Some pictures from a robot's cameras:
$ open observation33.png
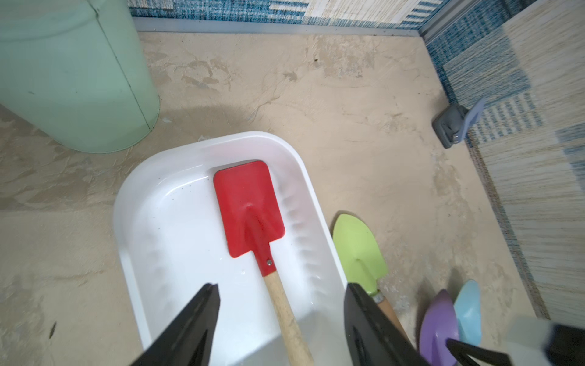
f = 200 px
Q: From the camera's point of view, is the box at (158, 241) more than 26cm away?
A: No.
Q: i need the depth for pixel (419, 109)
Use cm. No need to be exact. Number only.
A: 41
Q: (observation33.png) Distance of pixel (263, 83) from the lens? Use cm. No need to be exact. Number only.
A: 29
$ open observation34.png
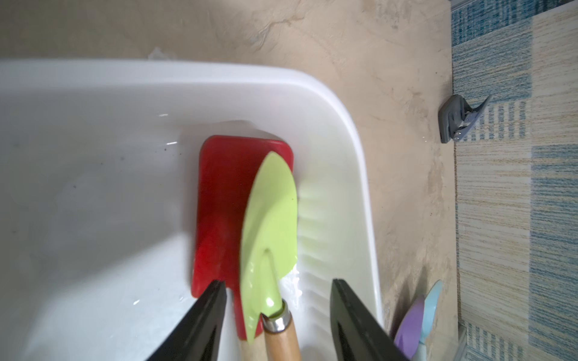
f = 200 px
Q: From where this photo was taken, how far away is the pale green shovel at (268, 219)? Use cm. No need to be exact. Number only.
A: 11
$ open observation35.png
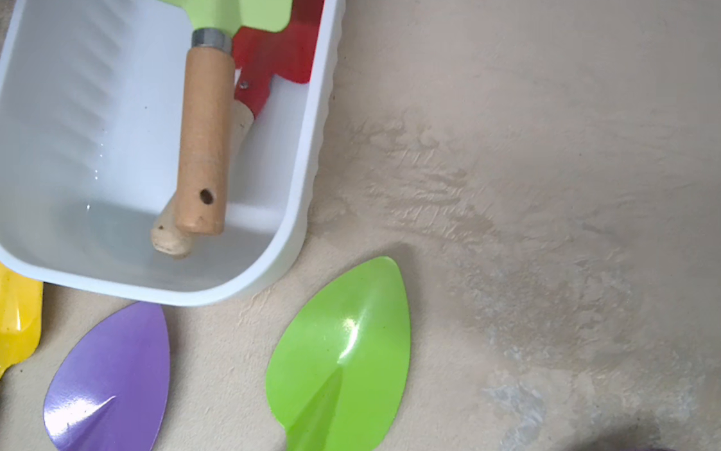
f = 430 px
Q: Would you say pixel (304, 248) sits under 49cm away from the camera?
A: Yes.
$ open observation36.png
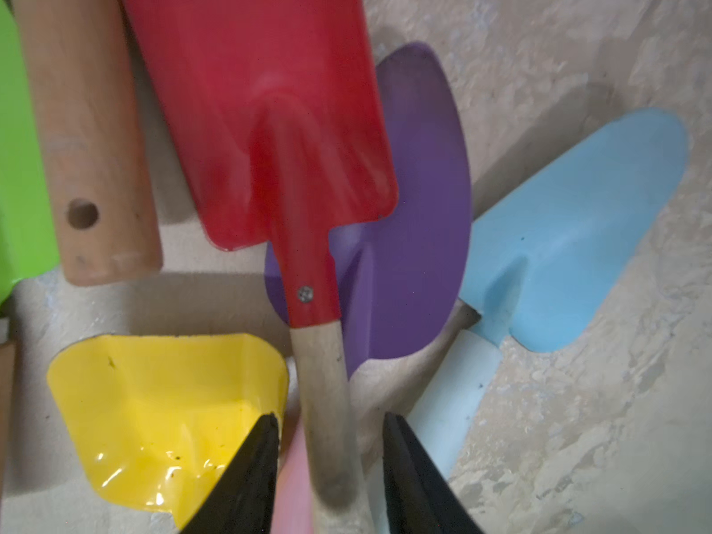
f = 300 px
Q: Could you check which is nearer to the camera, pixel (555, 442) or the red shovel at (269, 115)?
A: red shovel at (269, 115)
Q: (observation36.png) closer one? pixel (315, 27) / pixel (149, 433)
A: pixel (315, 27)
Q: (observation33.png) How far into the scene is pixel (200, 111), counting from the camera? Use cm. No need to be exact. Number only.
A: 25
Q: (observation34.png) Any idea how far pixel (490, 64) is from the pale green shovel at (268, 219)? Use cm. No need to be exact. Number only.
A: 57
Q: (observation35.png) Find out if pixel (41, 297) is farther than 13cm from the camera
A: Yes.
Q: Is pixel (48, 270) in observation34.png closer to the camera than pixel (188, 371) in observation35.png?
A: Yes.
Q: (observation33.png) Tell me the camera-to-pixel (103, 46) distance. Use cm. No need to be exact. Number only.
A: 12
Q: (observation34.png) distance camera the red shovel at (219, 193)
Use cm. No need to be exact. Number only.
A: 11
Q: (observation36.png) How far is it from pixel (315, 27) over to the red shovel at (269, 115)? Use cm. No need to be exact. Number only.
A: 3
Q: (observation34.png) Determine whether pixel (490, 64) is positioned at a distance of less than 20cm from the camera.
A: No.
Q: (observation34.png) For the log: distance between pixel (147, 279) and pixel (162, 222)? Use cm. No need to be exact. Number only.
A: 3
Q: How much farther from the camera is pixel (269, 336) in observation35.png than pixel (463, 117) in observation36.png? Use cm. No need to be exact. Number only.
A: 12
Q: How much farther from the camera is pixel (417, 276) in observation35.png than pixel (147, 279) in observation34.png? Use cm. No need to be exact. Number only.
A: 14
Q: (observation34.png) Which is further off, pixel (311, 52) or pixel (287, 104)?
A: pixel (311, 52)
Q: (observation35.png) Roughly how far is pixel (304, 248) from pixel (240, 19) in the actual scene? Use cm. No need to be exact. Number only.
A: 12
